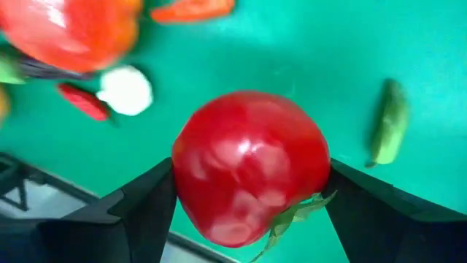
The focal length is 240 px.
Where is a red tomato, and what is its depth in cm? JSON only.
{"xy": [252, 168], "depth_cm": 7.9}
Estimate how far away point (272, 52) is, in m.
0.16
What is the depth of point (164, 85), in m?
0.19
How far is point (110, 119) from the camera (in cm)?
21.9
